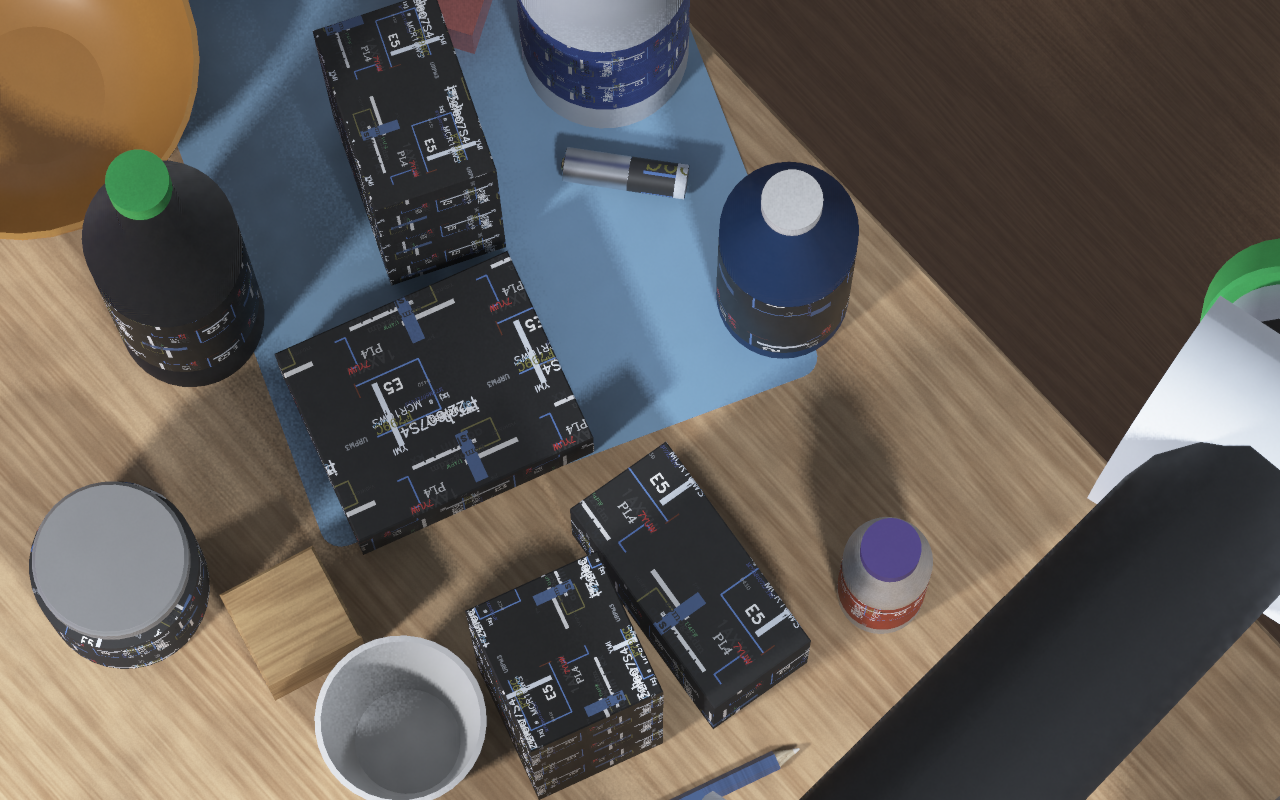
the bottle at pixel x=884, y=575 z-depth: 2.66 m
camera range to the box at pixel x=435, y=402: 2.77 m
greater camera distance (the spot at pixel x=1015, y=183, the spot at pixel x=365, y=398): the spot at pixel x=1015, y=183
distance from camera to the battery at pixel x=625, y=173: 2.82 m
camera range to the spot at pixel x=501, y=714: 2.75 m
